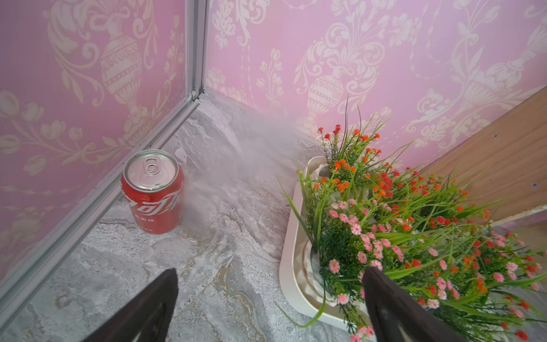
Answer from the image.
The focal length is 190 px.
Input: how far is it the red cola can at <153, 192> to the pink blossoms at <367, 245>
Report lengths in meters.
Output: 0.230
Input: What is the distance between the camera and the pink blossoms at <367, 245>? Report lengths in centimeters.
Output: 19.8
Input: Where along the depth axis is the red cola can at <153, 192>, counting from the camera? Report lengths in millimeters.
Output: 204
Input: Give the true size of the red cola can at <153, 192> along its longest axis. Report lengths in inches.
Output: 4.5
